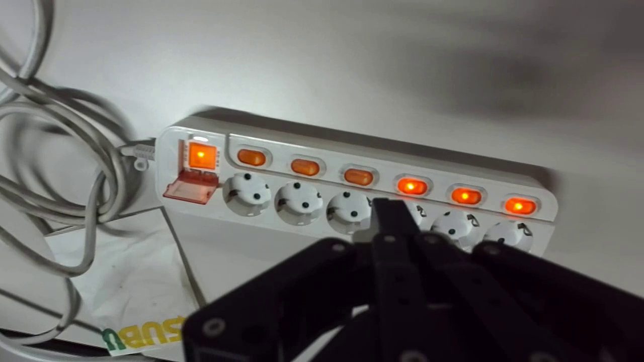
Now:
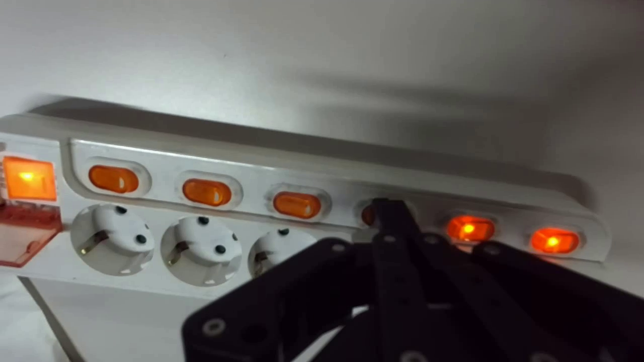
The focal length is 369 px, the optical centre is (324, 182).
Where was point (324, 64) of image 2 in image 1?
[378, 90]
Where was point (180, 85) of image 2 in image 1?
[287, 101]
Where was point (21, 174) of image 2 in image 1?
[198, 153]
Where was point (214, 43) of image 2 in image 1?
[310, 76]
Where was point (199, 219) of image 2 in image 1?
[294, 185]
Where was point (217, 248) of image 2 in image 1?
[303, 204]
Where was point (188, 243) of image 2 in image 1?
[286, 200]
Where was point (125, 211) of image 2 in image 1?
[249, 178]
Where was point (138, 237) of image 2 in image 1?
[255, 195]
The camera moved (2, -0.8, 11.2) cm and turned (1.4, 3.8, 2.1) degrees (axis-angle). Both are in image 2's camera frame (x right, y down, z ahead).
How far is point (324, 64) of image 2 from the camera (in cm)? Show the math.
Match in image 1: (378, 90)
Lens distortion: small
Without the rotation = (378, 90) rotated by (-1.4, -3.8, -2.1) degrees = (350, 99)
Disparity in y = 99 - 64 = 35 px
Pixels from centre = 99 - 182 = -83 px
Depth = (focal length × move down - pixels from centre × move ahead) / disparity = (369 × (-0.8) - (-83) × 11.2) / 35 = (-295.2 - (-929.6)) / 35 = 634.4 / 35 = 18.1 cm
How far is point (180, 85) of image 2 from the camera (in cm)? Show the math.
Match in image 1: (287, 101)
Lens distortion: small
Without the rotation = (287, 101) rotated by (-1.4, -3.8, -2.1) degrees = (260, 112)
Disparity in x = 260 - 180 = 80 px
Pixels from centre = 260 - 324 = -64 px
Depth = (focal length × move right - pixels from centre × move ahead) / disparity = (369 × 2 - (-64) × 11.2) / 80 = (738 - (-716.8)) / 80 = 1454.8 / 80 = 18.2 cm
